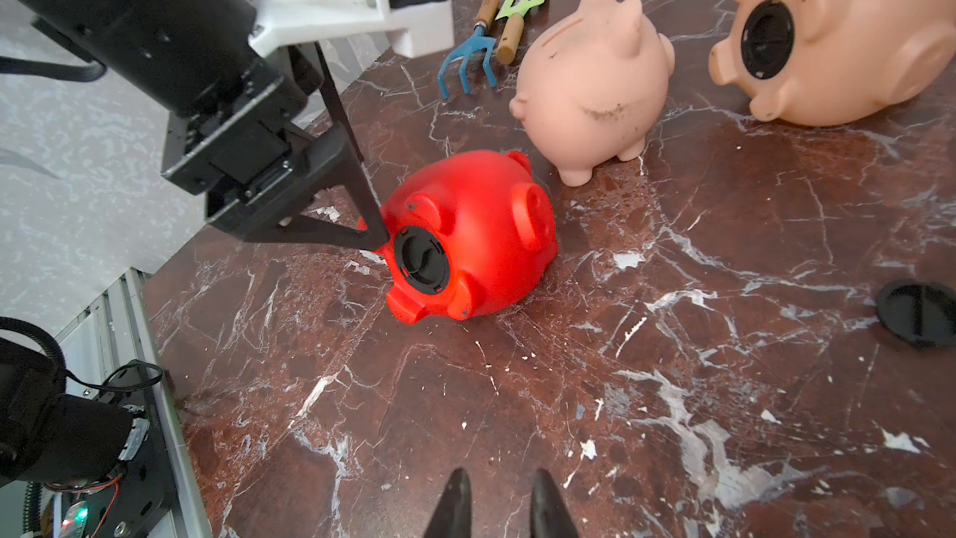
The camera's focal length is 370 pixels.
**vertical offset, wrist-cam image, gripper line to the red piggy bank at (484,250)
Reply in plain English.**
Looks like 0.2 inches up.

**How far sideways must you move the gripper to be aligned with the tan piggy bank at (595,98)? Reply in plain English.**
My estimate is 2.6 inches right.

**Could you estimate how far the loose black plug at (925,313) is from the fingertips of the gripper? Reply in plain English.**
That's about 9.5 inches.

**From the tips of the fingers, how far forward along the approach axis is the tan piggy bank at (595,98)? Reply in plain English.**
About 8.5 inches, forward only.

**Is the red piggy bank at (484,250) beyond where the jaws end up after a 9 inches advance along their pointing direction? True or false?**
false

